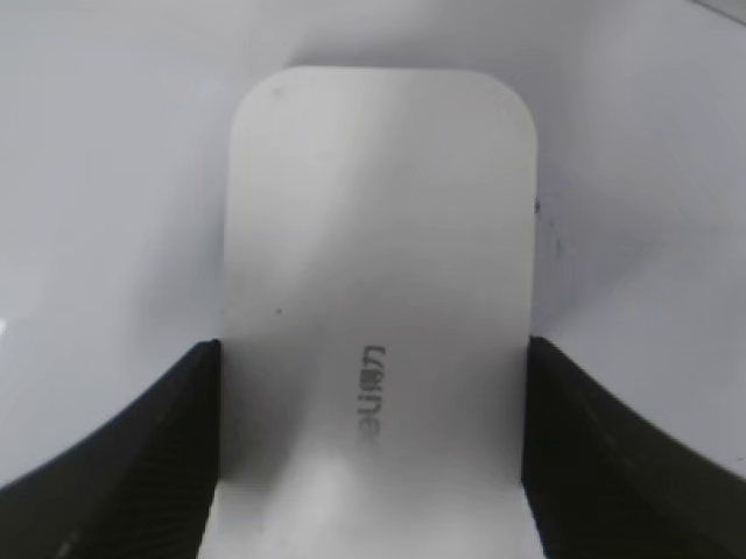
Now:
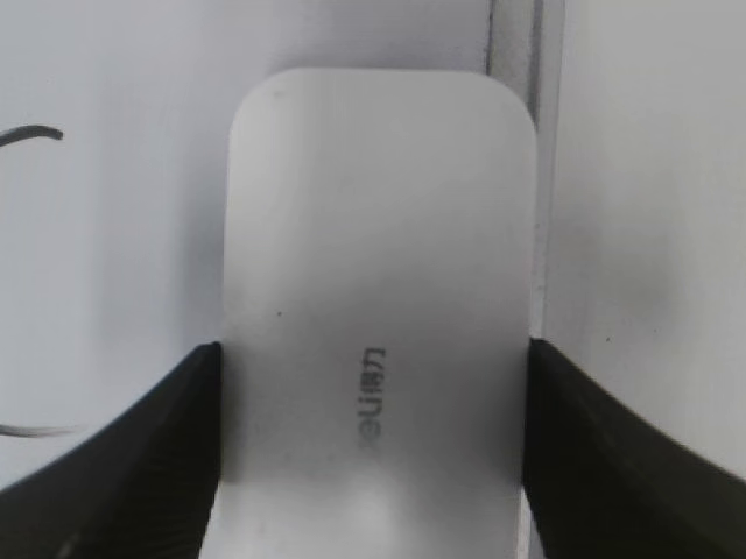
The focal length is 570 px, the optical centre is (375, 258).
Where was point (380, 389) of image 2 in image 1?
moved
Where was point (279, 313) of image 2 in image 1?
moved
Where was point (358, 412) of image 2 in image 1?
moved
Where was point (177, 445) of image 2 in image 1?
on the gripper
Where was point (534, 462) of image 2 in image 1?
on the gripper
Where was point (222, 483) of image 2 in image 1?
moved
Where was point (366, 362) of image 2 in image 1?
moved
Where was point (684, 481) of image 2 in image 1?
on the gripper
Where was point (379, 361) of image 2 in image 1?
moved
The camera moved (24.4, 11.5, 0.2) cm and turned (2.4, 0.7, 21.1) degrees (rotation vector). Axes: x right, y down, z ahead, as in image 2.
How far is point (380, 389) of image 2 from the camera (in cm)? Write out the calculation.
Match in image 1: it moved, so can't triangulate
Depth ≈ 10.7 cm
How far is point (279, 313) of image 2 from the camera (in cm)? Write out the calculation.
Match in image 1: it moved, so can't triangulate
Depth ≈ 10.8 cm
